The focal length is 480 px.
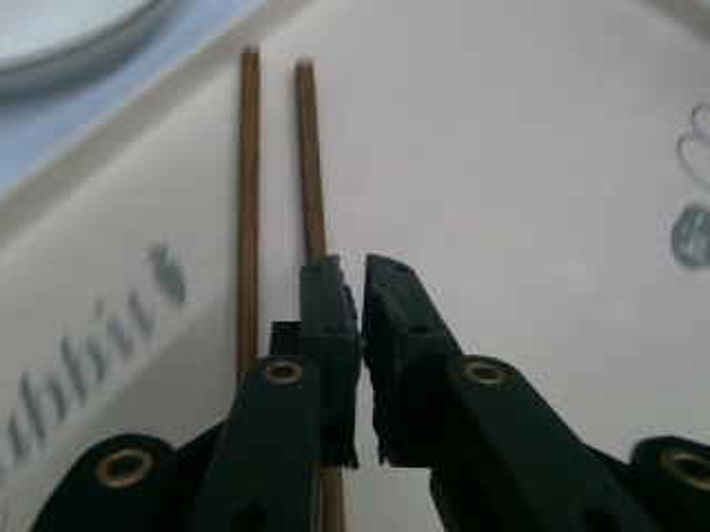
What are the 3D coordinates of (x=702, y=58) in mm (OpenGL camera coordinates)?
(163, 98, -242)

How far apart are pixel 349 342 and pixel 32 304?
4.33 inches

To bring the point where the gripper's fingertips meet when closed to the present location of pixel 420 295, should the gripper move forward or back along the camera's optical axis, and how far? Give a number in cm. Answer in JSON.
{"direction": "back", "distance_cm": 2.9}

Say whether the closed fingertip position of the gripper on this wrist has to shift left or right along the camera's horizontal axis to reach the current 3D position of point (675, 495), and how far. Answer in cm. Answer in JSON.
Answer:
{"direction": "right", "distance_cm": 3.5}

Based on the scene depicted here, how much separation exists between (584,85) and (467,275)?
11.4 centimetres

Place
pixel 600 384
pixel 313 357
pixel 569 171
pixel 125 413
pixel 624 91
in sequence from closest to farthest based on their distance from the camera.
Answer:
pixel 313 357 < pixel 125 413 < pixel 600 384 < pixel 569 171 < pixel 624 91

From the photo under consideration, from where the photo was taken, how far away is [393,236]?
6.59 inches

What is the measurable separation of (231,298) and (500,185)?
0.108m

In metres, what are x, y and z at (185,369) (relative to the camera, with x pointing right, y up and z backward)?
(-0.049, -0.030, -0.135)

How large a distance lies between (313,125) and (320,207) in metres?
0.034

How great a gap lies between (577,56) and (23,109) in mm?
228

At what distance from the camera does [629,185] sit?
0.656ft

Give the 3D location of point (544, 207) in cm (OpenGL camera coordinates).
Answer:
(7.0, 2.2, -18.7)

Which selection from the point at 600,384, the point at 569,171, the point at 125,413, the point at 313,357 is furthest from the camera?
the point at 569,171

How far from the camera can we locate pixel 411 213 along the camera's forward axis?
0.173 m

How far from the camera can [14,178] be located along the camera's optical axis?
145 millimetres

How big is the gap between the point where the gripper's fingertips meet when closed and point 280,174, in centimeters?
7.1

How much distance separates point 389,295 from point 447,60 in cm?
15.6

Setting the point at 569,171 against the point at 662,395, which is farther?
the point at 569,171

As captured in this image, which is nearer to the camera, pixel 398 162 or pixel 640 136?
pixel 398 162

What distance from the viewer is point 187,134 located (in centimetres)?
16.4

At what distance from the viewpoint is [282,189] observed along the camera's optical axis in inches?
6.49

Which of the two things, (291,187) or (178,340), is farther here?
(291,187)

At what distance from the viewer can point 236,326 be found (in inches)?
5.64

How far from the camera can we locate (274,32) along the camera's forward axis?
189mm

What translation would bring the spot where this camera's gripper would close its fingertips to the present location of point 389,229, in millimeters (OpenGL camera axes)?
(12, 20, -54)

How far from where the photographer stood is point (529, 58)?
21.8 cm
